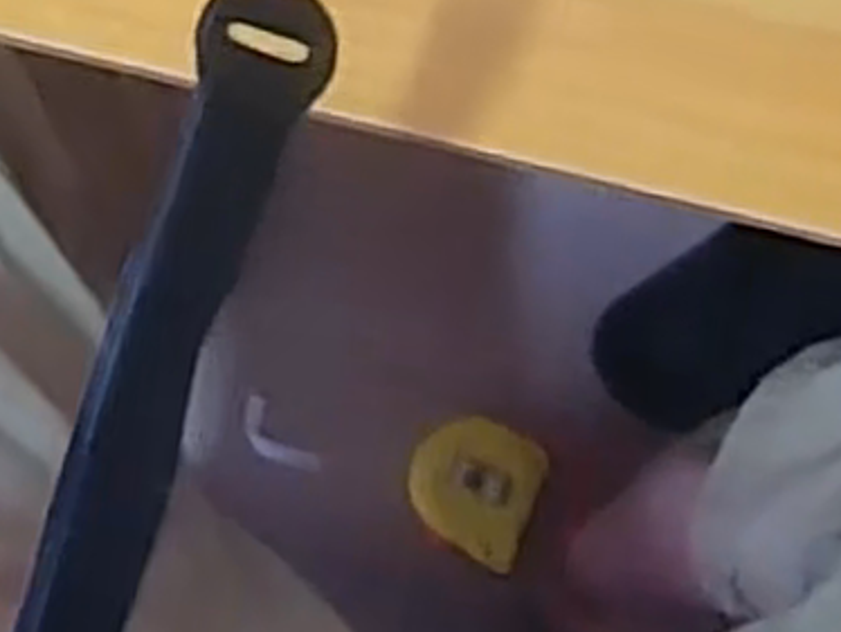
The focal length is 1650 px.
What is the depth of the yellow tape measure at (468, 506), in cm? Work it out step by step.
Edges: (497, 421), (448, 550)
Actual span ≈ 7.3 cm
Span in pixels = √((497 − 448)² + (550 − 421)²) = 138 px
Depth = focal length × actual span ÷ span in pixels = 1650 × 7.3 ÷ 138 = 87.3 cm
